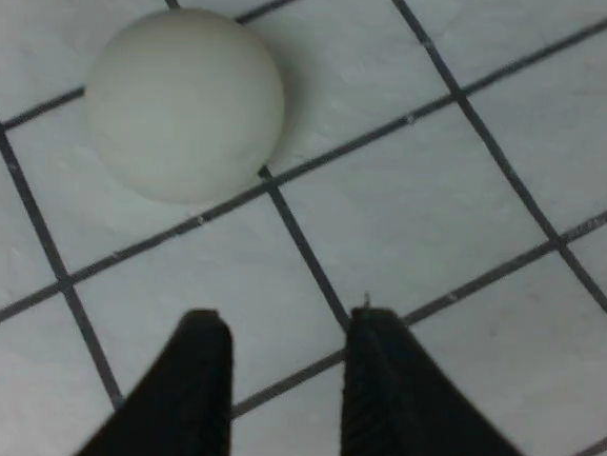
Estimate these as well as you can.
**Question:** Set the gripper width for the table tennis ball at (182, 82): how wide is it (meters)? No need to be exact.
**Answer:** 0.04

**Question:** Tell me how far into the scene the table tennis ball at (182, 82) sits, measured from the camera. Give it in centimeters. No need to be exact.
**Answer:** 18

